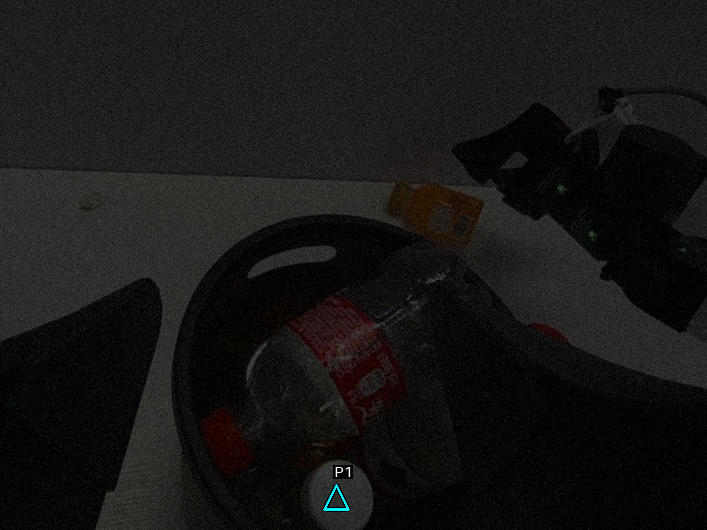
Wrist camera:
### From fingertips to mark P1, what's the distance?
11.9 cm from the fingertips.

